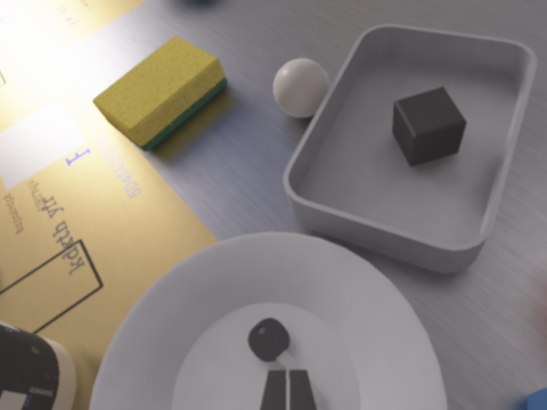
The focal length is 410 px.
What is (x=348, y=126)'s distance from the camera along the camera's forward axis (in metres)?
0.286

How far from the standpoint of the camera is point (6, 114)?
376mm

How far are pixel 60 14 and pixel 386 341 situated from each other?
46.3cm

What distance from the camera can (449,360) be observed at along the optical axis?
201mm

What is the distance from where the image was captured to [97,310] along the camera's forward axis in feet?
0.837

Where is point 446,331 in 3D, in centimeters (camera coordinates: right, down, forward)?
(8.8, 6.5, 20.8)

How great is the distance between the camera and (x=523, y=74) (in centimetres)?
26.4

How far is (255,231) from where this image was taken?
261 mm

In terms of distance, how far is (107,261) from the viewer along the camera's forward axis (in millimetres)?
272

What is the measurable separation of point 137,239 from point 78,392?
0.308 ft

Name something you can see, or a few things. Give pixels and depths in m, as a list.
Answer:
- key (276, 347): 0.214 m
- tray (375, 165): 0.265 m
- cube (427, 126): 0.234 m
- sponge (161, 92): 0.310 m
- ball (301, 88): 0.271 m
- plate (290, 286): 0.229 m

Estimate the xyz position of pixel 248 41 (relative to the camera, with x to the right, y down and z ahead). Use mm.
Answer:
(-21, -143, 362)

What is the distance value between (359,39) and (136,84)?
17.0 cm

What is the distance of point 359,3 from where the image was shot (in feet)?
1.178

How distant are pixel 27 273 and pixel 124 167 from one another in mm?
96
